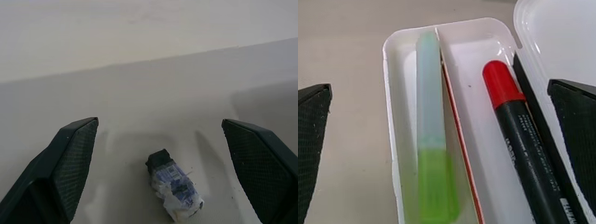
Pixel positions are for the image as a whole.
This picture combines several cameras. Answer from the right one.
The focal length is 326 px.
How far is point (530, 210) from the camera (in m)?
0.168
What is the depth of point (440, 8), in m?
0.262
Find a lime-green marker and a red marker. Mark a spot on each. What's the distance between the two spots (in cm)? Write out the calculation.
Lime-green marker: pixel (433, 157), depth ≈ 16.5 cm
Red marker: pixel (525, 126), depth ≈ 17.6 cm
Offset across the image ≈ 5.2 cm
Depth offset = 17.6 - 16.5 = 1.1 cm
Straight-line distance = √(offset across the image² + depth offset²) = √(5.2² + 1.1²) = 5.3 cm
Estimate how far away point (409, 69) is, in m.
0.219
